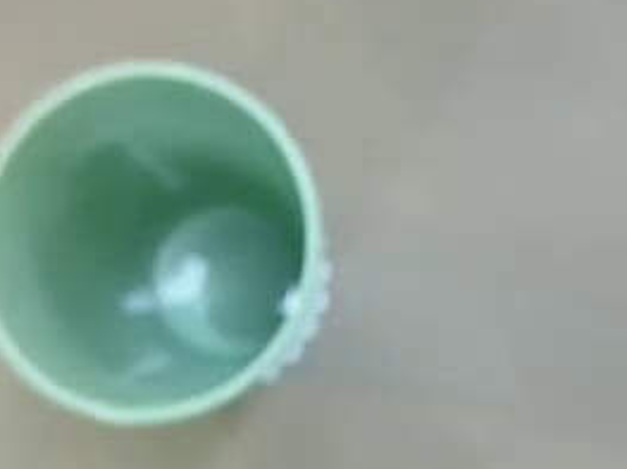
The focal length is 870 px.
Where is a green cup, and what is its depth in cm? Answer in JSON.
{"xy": [149, 267], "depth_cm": 35.3}
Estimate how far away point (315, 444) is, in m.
0.363
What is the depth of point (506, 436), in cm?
36.4
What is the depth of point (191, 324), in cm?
36.1
